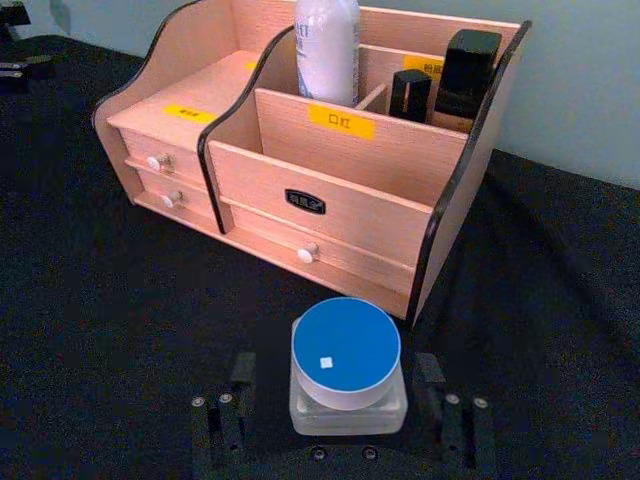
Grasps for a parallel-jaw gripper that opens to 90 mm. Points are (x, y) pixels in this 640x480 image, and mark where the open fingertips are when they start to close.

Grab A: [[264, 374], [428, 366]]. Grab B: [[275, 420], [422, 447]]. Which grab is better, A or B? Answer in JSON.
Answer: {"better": "A", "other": "slips"}

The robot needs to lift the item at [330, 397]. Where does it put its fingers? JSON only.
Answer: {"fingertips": [[275, 369], [423, 373]]}

